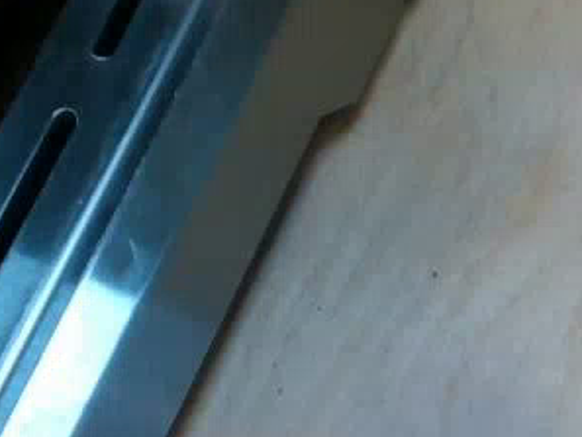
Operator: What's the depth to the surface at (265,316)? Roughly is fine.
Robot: It's 28 cm away.
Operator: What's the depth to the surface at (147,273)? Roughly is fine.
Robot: It's 23 cm away.
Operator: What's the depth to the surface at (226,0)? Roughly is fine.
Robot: It's 24 cm away.
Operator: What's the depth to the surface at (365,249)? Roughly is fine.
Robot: It's 28 cm away.
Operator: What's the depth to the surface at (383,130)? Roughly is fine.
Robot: It's 28 cm away.
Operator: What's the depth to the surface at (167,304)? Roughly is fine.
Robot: It's 23 cm away.
